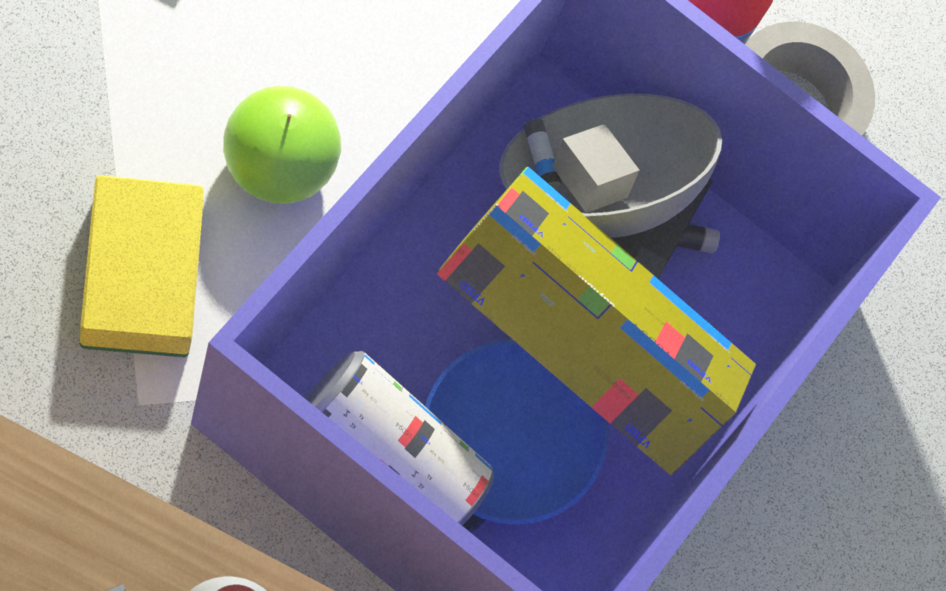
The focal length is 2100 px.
The distance separating the sponge at (142, 267) and the can at (403, 434) is roughly 0.23 m.
The estimated distance from the battery at (542, 152) to the point at (494, 21) is 0.16 m.
Measured from the camera, the can at (403, 434) is 1.32 m away.
In camera coordinates, the point at (228, 250) has a depth of 1.48 m.
The photo places the battery at (542, 152) at a depth of 1.47 m.
Measured point to point, the block at (595, 168) and the point at (578, 544) are 0.26 m apart.
From where the picture was taken, the sponge at (142, 267) is about 1.42 m away.
